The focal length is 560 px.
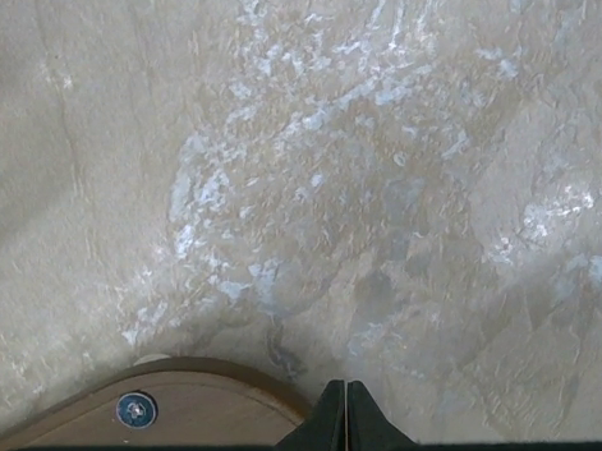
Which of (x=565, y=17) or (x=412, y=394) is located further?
(x=412, y=394)

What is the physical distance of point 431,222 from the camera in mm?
174

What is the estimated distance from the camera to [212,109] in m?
0.175

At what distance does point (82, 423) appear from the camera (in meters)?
0.167

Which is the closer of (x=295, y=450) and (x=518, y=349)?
(x=295, y=450)

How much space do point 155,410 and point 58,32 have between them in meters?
0.116

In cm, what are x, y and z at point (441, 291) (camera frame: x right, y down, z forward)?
(4.6, 2.2, 17.8)

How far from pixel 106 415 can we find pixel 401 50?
0.456ft

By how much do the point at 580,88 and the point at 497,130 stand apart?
0.028m

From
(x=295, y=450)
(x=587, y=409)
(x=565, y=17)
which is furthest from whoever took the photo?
(x=587, y=409)

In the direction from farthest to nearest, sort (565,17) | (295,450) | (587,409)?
(587,409) > (565,17) > (295,450)

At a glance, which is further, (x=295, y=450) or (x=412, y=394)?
(x=412, y=394)

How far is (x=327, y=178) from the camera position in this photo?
175 mm

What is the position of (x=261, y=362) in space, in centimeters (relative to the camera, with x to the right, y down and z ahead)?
(-1.3, 4.6, 18.8)

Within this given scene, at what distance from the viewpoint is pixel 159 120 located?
0.177m

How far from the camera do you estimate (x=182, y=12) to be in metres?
0.171

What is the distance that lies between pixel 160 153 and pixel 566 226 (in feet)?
0.428

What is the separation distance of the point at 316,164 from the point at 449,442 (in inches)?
4.37

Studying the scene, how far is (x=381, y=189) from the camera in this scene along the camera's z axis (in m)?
0.174

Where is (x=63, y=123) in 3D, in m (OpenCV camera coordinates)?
(-0.073, -0.031, 0.180)

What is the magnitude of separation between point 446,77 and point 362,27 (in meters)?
0.029

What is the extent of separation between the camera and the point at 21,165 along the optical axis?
18.3cm

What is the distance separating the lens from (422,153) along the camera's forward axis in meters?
0.171
